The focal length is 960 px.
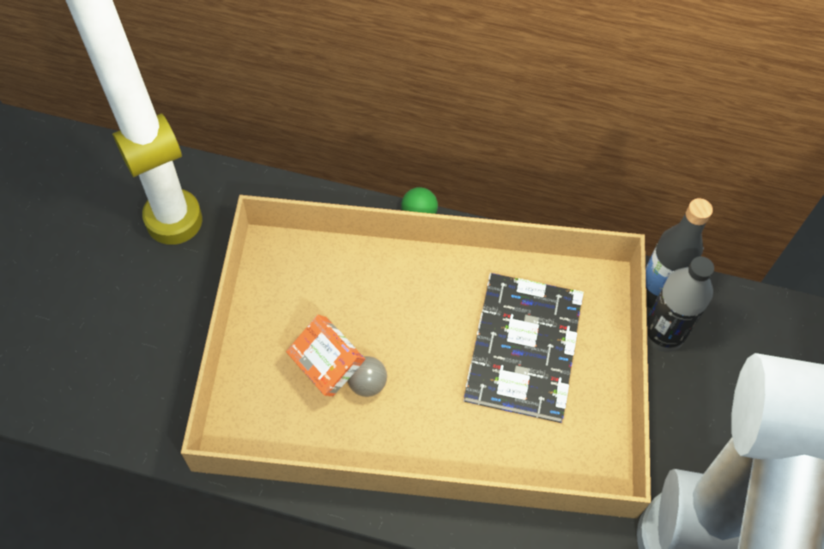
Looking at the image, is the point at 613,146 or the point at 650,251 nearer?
the point at 613,146

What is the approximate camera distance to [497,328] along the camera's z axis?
138.4 centimetres

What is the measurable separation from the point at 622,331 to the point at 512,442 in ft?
0.79

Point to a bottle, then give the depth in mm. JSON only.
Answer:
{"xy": [680, 305], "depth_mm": 1278}

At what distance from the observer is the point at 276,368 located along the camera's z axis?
1.36 m

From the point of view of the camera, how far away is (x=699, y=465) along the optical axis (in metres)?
1.31

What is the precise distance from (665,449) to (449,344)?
0.34 metres

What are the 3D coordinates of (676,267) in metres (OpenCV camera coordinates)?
(0.365, -0.010, 1.319)

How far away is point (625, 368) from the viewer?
4.520ft

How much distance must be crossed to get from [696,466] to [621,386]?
14.8cm

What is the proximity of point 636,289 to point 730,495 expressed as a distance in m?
0.43

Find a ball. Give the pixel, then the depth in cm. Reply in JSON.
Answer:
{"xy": [420, 202], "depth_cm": 144.7}

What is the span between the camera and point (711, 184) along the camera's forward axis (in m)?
1.85

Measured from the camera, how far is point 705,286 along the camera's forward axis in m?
1.26

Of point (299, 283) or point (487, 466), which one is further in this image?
point (299, 283)

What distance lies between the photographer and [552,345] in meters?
1.37

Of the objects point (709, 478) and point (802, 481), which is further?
point (709, 478)

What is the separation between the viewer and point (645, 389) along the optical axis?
128.4 cm

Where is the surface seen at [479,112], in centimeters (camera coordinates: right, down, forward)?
(13.0, -31.3, 185.0)
